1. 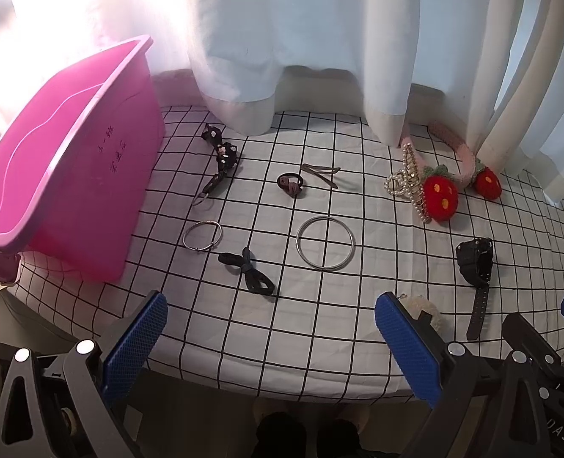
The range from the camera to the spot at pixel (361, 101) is 40.1 cm.
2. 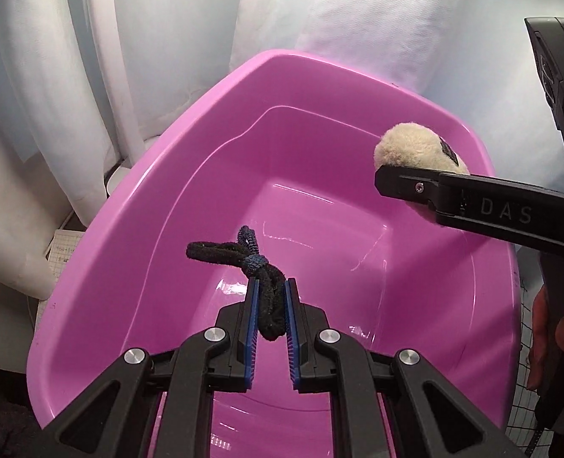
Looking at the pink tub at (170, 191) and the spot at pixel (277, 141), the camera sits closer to the pink tub at (170, 191).
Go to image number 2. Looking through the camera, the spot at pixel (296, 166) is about 34.0 cm away.
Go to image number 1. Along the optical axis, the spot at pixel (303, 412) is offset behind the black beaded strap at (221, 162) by 44.6 cm.
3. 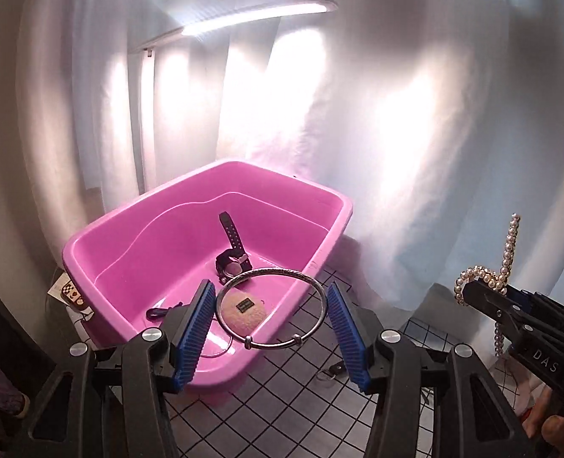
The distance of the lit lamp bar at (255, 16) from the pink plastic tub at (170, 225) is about 33.2 cm.
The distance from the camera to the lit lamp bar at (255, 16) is 24.4 cm.
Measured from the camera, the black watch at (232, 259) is 45.4 cm away.
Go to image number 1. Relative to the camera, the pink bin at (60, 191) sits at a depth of 16.7 cm.
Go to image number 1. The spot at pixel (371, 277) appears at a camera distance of 30.0 cm.
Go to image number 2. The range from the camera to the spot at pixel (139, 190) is 12.0 cm.
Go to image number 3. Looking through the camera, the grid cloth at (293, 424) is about 27.7 cm away.
